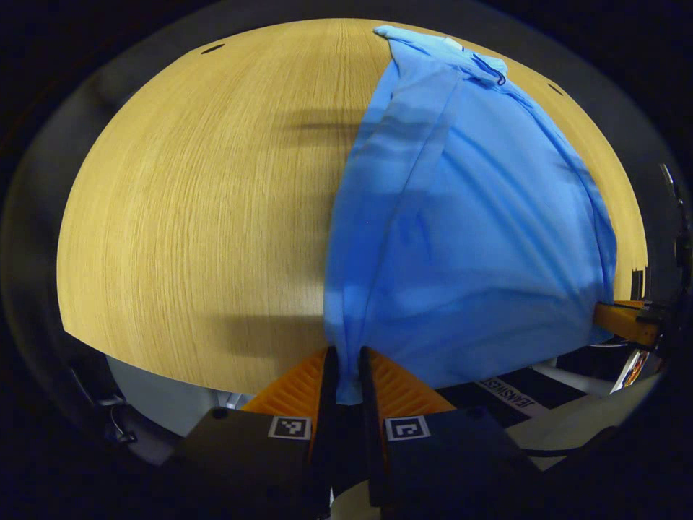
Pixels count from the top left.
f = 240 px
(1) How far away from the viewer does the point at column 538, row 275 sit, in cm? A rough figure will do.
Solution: About 15 centimetres from the camera.
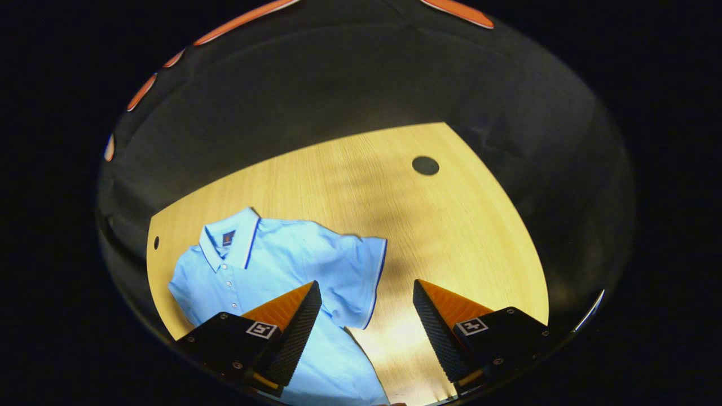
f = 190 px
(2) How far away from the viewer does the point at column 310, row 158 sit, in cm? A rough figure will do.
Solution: About 38 centimetres from the camera.
